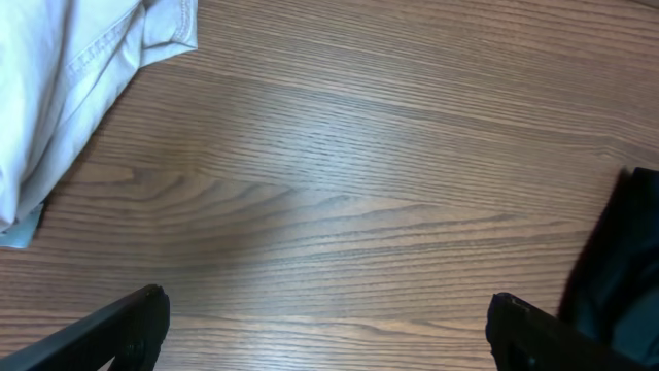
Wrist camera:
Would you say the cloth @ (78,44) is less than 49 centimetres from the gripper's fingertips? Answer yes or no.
yes
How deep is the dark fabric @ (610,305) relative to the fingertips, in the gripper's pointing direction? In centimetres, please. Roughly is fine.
about 20 centimetres
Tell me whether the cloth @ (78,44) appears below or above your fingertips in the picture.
above
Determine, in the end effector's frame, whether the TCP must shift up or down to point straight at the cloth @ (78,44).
up
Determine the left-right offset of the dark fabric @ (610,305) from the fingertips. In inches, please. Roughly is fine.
right: 12 inches
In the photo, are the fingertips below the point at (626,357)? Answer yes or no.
no
